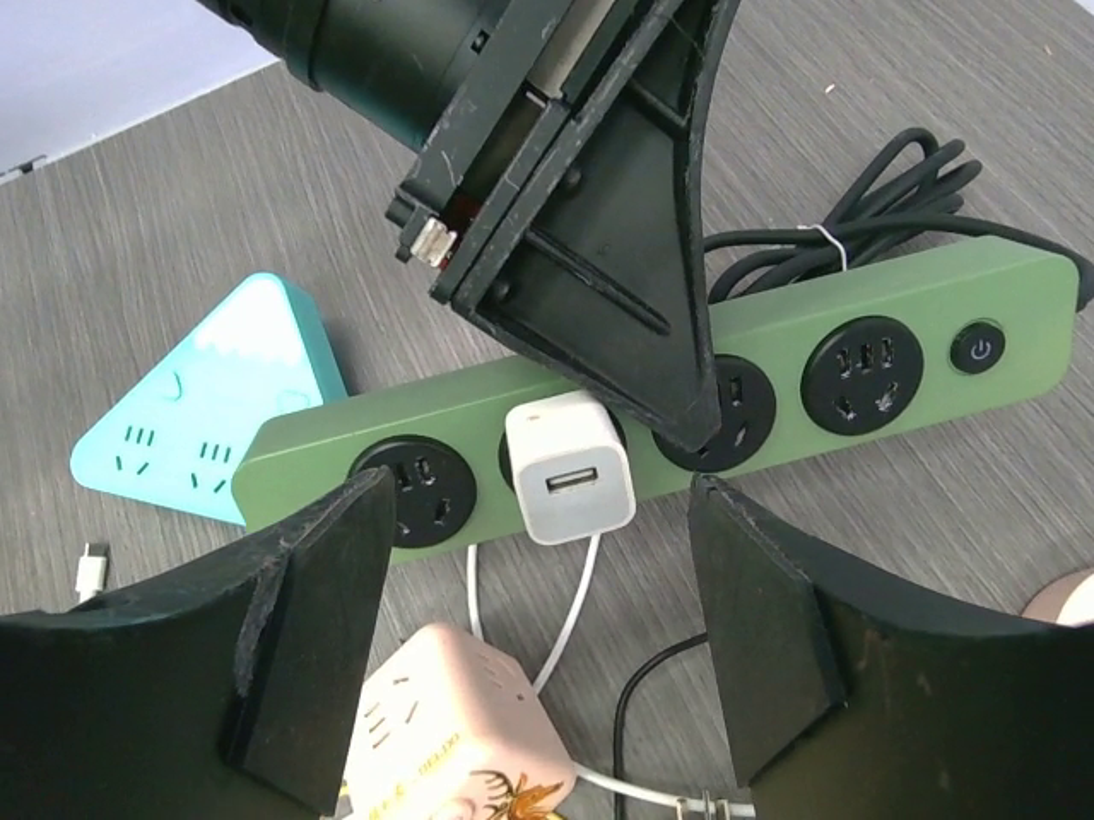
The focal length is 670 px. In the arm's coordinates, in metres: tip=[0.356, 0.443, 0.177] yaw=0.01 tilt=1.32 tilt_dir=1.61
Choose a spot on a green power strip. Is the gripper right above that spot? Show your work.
Green power strip: at (1019, 289)
Going straight down, the gripper lands at: (544, 508)
Gap right in the picture ~ 0.133 m
Gap up in the picture ~ 0.065 m
Picture right, in the arm's axes = (cos(yaw), sin(yaw)) = (cos(0.01), sin(0.01)) = (1.000, 0.010)
Picture up, in the arm's axes = (-sin(yaw), cos(yaw)) = (-0.010, 1.000)
Move = gap right * picture right + gap up * picture up = 0.133 * (1.000, 0.010) + 0.065 * (-0.010, 1.000) = (0.132, 0.066) m
New position = tip + move = (0.356, 0.443) + (0.132, 0.066) = (0.488, 0.509) m
Distance to move = sqrt(0.132**2 + 0.066**2) = 0.148 m
Lined up (within 0.02 m)? 0.148 >= 0.02, so no
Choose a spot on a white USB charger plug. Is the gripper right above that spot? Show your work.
White USB charger plug: at (568, 453)
Going straight down, the gripper lands at: (544, 508)
Gap right in the picture ~ 0.007 m
Gap up in the picture ~ 0.010 m
Picture right, in the arm's axes = (cos(yaw), sin(yaw)) = (cos(0.01), sin(0.01)) = (1.000, 0.010)
Picture up, in the arm's axes = (-sin(yaw), cos(yaw)) = (-0.010, 1.000)
Move = gap right * picture right + gap up * picture up = 0.007 * (1.000, 0.010) + 0.010 * (-0.010, 1.000) = (0.007, 0.010) m
New position = tip + move = (0.356, 0.443) + (0.007, 0.010) = (0.363, 0.453) m
Distance to move = sqrt(0.007**2 + 0.010**2) = 0.012 m
Lined up (within 0.02 m)? 0.012 < 0.02, so yes
